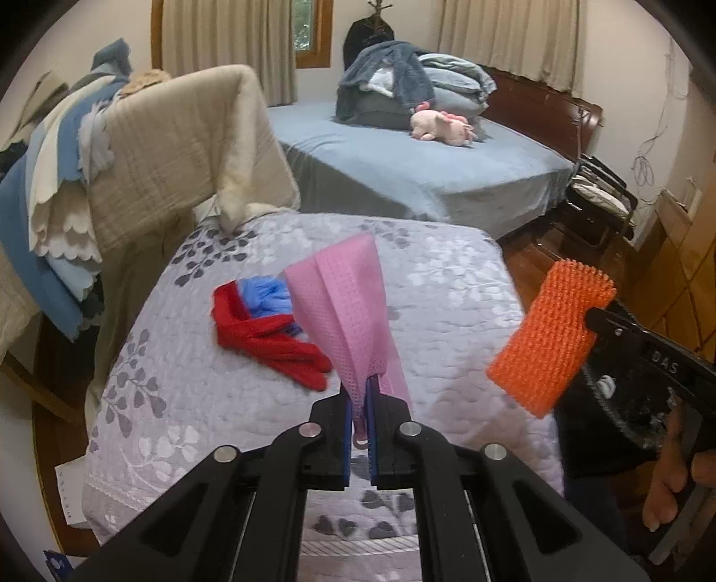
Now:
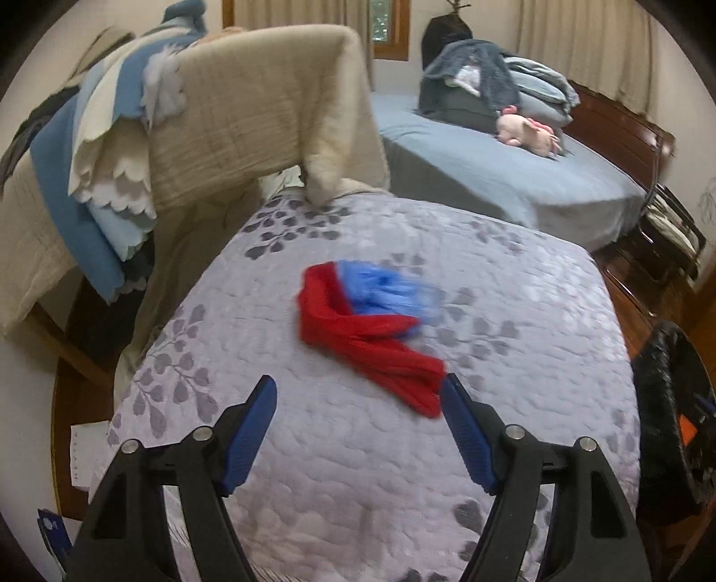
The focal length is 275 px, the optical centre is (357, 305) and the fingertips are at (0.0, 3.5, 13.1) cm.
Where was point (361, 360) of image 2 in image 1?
[260, 353]
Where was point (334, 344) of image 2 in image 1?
[239, 344]
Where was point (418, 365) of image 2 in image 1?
[300, 350]
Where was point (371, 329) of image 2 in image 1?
[262, 328]
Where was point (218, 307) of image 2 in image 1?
[158, 329]
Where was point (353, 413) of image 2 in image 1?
[260, 394]
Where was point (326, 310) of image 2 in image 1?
[229, 319]
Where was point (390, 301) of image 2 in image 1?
[277, 304]
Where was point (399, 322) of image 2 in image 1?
[282, 320]
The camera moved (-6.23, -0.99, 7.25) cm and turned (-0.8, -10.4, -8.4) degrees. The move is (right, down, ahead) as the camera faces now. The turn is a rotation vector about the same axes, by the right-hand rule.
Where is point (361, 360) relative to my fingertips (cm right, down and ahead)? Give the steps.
Same point in image 1: (260, 353)
Lens distortion: too large to triangulate
Depth by eye ≈ 22.0 cm
Right of the camera = (x - centre x) · depth / focal length = (361 - 357) · 22.0 / 275 = 0.3 cm
Down from the camera = (y - centre y) · depth / focal length = (360 - 305) · 22.0 / 275 = 4.4 cm
Offset = (right, down, depth) - fingertips = (0.3, 4.4, 22.0) - (0.0, 3.5, 13.1) = (0.3, 0.9, 8.9) cm
Would closing now pinch that exact spot? no
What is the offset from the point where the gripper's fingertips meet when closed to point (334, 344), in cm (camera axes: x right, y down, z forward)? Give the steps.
Same point in image 1: (239, 344)
Lens distortion: too large to triangulate
Depth by eye ≈ 22.6 cm
Right of the camera = (x - centre x) · depth / focal length = (334 - 357) · 22.6 / 275 = -1.9 cm
Down from the camera = (y - centre y) · depth / focal length = (344 - 305) · 22.6 / 275 = 3.2 cm
Offset = (right, down, depth) - fingertips = (-1.9, 3.2, 22.6) - (0.0, 3.5, 13.1) = (-1.9, -0.3, 9.5) cm
Would closing now pinch that exact spot? no
